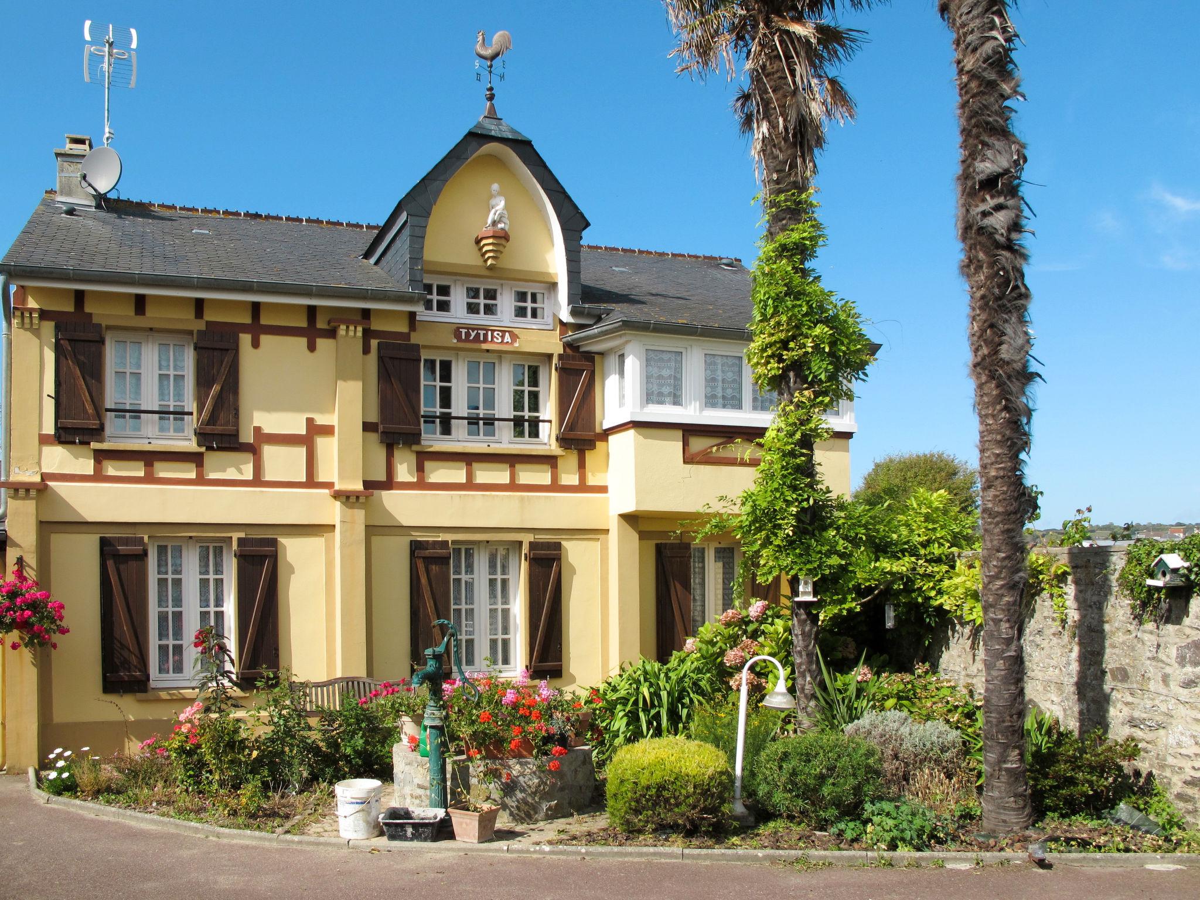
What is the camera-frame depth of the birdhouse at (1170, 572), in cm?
889.8
